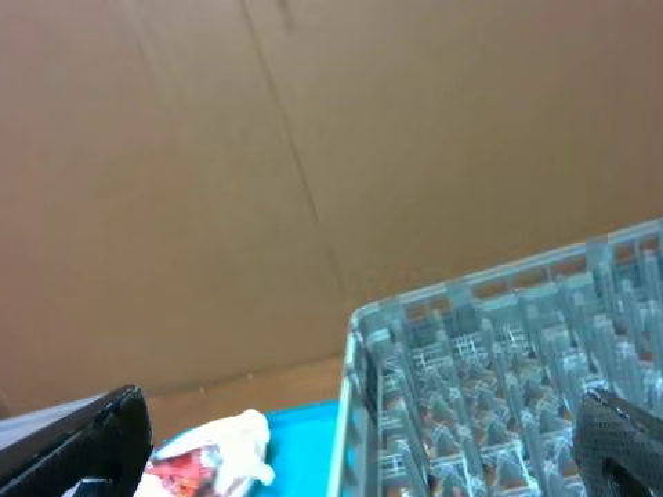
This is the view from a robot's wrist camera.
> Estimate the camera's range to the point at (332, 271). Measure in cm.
about 70.1 centimeters
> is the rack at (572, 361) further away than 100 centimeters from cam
no
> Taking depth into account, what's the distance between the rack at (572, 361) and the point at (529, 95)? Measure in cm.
about 34.0 centimeters
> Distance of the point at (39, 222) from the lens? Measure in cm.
about 75.4 centimeters
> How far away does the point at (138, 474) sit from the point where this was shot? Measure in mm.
about 96 millimeters
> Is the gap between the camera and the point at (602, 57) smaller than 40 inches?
yes
